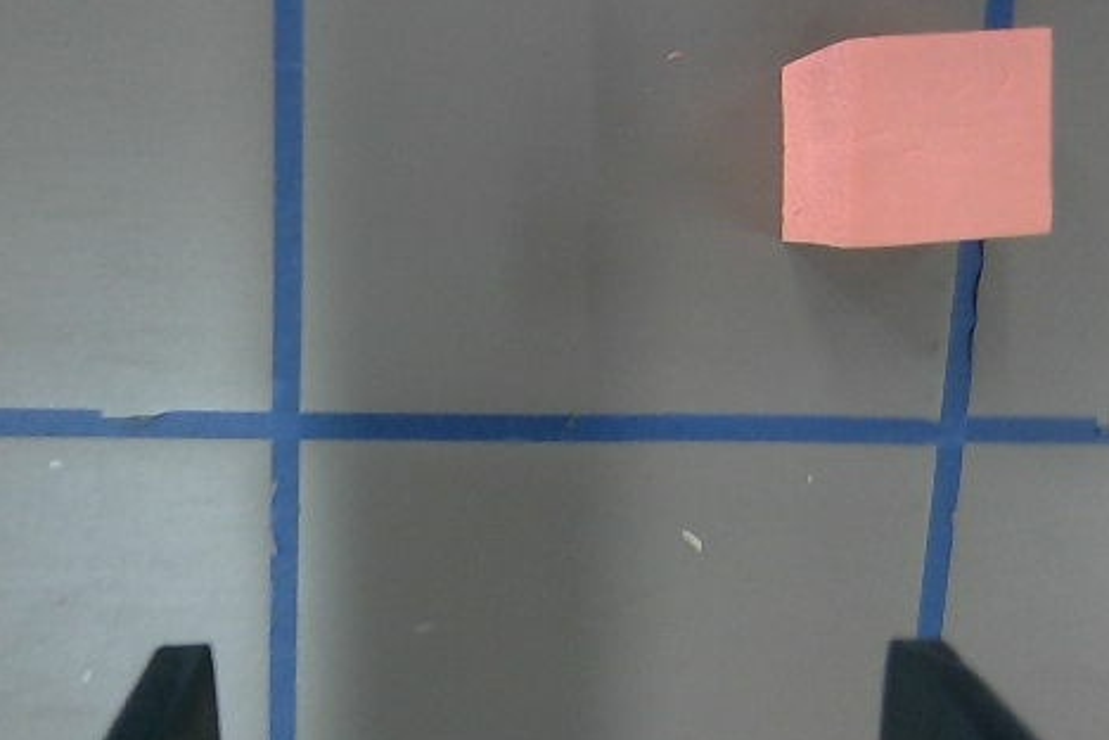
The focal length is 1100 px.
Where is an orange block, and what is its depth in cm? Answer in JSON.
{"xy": [918, 136], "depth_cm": 32.1}
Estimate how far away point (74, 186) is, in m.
0.371
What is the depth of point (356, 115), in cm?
37.4
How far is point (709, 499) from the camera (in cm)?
39.7
